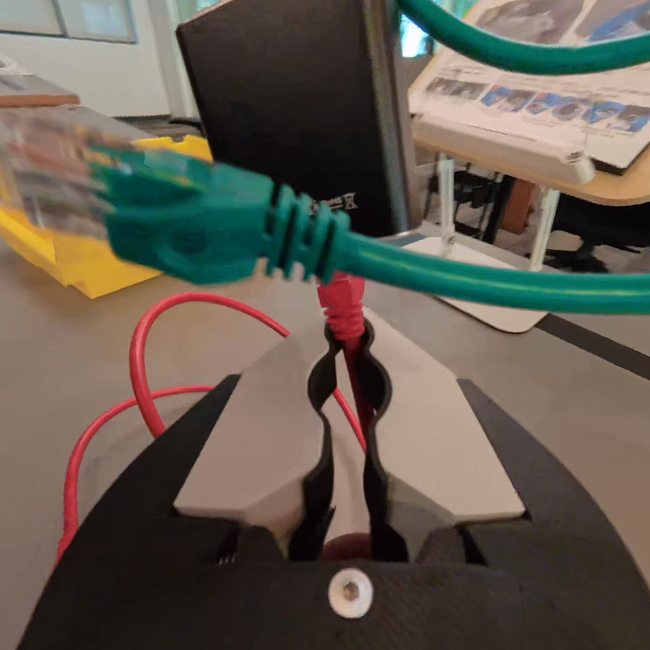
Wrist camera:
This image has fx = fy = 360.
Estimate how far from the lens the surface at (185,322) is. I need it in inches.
15.2 in

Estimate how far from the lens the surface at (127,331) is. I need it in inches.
14.6 in

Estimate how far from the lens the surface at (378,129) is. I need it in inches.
3.0 in

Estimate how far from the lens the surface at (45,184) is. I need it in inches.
2.3 in

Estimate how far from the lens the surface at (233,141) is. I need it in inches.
3.5 in

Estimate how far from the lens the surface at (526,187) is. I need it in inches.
95.5 in

